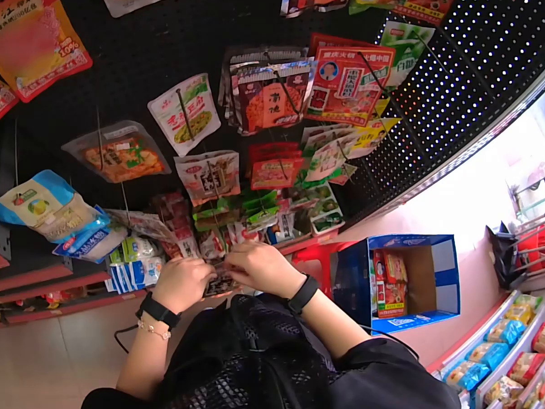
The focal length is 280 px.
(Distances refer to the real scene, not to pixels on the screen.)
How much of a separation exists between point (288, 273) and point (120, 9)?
0.462m

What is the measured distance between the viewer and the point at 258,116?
476 millimetres

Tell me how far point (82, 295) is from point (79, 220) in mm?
823

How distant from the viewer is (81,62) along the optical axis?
257 millimetres

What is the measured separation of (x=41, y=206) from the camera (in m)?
0.328

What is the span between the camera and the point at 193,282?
14.83 inches

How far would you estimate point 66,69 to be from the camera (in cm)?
25.0

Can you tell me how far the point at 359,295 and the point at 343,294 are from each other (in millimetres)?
109

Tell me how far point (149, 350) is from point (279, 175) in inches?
19.58

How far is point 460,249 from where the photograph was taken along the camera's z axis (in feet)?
5.068

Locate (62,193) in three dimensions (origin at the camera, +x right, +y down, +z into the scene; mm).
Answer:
(-320, -16, 341)

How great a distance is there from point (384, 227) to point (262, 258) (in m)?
1.186

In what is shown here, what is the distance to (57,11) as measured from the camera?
6.86 inches

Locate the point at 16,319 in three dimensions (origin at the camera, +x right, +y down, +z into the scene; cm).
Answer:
(-135.3, 66.0, 94.1)

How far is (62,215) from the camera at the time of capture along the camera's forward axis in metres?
0.368

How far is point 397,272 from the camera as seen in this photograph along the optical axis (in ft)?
2.780

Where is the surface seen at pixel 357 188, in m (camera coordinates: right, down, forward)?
(0.511, -0.093, 1.612)

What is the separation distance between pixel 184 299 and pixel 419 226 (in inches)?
58.61
